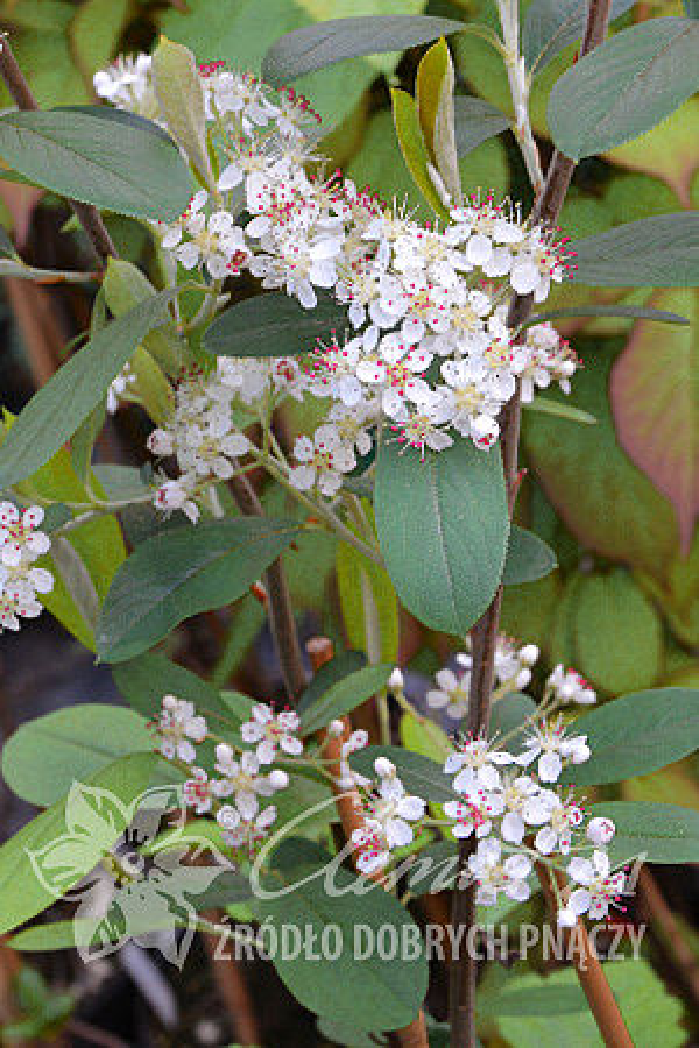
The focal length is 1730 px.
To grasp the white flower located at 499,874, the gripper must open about 1.1 cm.
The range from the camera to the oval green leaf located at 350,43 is 32.0 cm.
